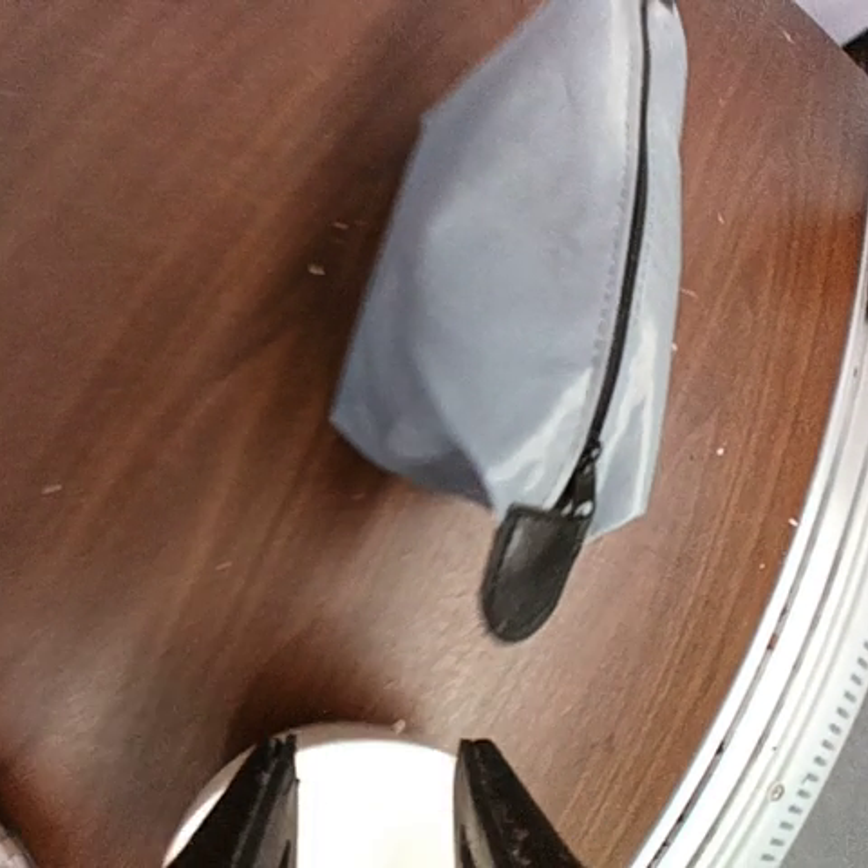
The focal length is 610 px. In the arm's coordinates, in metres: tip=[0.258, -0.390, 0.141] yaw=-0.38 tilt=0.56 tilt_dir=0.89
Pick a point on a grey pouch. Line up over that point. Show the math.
Grey pouch: at (505, 384)
Where the gripper would land: (313, 630)
Error right in the picture: about 0.039 m
Error up in the picture: about 0.075 m
Picture right, in the arm's axes = (cos(yaw), sin(yaw)) = (cos(-0.38), sin(-0.38)) = (0.929, -0.371)
Picture up, in the arm's axes = (-sin(yaw), cos(yaw)) = (0.371, 0.929)
Move = error right * picture right + error up * picture up = 0.039 * (0.929, -0.371) + 0.075 * (0.371, 0.929) = (0.064, 0.055) m
Goal = tip + move = (0.258, -0.390) + (0.064, 0.055) = (0.322, -0.335) m
Length of the move = sqrt(0.064^2 + 0.055^2) = 0.084 m
Lined up already (within 0.02 m)? 0.084 >= 0.02, so no
